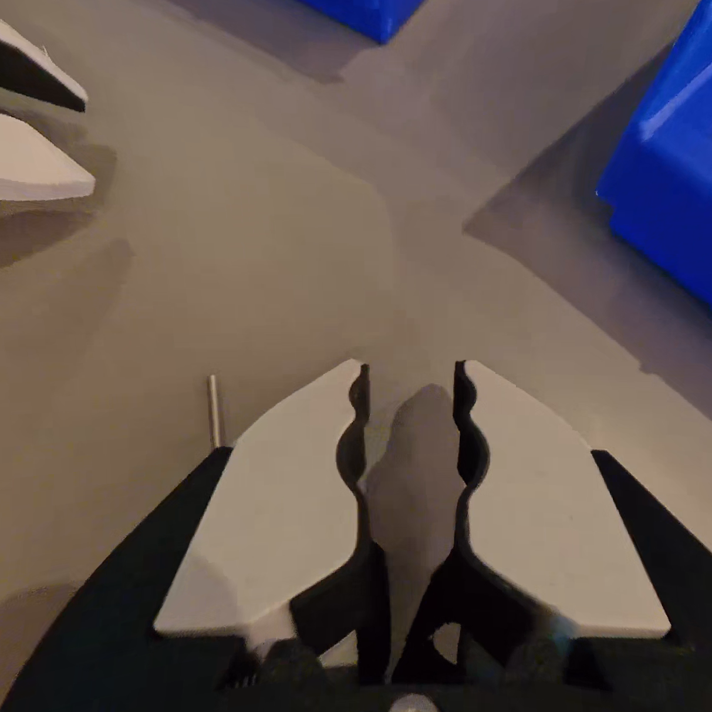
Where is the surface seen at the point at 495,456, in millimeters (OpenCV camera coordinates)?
(28, 20, 89)

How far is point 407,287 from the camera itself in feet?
0.558

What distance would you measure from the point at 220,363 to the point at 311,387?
0.186 feet

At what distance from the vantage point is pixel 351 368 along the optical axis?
0.402 ft

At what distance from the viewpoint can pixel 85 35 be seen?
219 millimetres

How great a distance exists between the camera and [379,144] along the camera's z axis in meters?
0.195

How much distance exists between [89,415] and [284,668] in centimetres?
12.4

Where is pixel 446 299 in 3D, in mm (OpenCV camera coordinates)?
(33, -19, 168)

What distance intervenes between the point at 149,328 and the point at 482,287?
11.4cm

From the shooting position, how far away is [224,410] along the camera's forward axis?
155 millimetres

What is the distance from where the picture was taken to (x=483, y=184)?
7.35 inches

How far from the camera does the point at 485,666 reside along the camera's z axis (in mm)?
121

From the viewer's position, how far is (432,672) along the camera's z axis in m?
0.122

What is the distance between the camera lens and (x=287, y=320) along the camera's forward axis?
166 millimetres

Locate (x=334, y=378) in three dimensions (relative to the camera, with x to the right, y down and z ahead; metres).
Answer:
(-0.005, 0.006, 0.119)
